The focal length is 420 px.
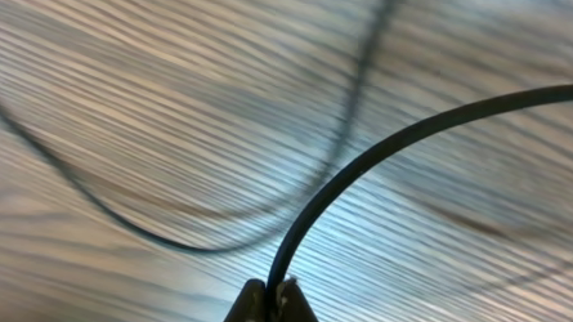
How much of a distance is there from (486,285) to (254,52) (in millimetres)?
118

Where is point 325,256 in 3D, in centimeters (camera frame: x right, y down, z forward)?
(1.5, 3.8, 16.8)

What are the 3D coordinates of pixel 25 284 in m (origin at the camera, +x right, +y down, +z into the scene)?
(-0.148, 0.069, 0.232)

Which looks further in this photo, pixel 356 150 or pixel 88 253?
pixel 88 253

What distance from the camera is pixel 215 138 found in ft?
0.522

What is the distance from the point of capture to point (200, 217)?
6.98 inches

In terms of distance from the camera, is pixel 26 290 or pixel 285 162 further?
pixel 26 290

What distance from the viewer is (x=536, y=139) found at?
129 millimetres

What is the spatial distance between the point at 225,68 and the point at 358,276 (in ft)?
0.313

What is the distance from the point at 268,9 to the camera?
5.28 inches

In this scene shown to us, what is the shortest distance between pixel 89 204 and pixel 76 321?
86 millimetres

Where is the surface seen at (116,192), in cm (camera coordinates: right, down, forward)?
(-7.6, 1.4, 18.4)

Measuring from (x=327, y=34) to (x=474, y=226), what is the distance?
3.26 inches

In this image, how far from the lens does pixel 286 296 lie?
0.083m

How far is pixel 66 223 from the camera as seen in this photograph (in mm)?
202

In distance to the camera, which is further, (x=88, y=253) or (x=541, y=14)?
(x=88, y=253)

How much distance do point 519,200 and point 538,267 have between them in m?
0.027

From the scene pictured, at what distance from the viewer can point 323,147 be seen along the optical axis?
5.86 inches

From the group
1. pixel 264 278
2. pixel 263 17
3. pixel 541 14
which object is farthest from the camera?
pixel 264 278

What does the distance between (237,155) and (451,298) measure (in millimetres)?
98

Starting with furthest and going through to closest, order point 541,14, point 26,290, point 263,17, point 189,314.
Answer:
point 26,290 → point 189,314 → point 263,17 → point 541,14

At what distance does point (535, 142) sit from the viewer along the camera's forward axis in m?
0.130

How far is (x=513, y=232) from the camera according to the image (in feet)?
0.470
